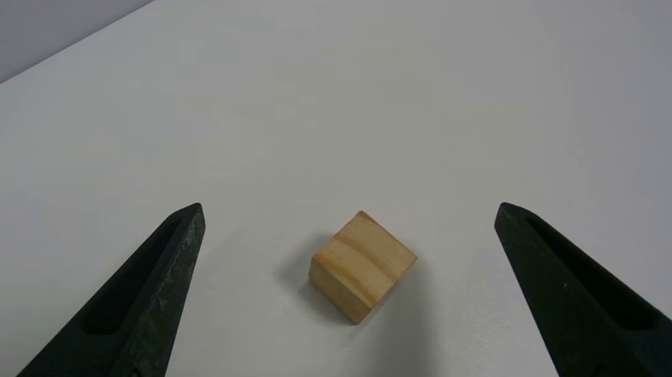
1. Tell me how wide the small light-wood cube is. Answer in centimeters. Number only.
3.1
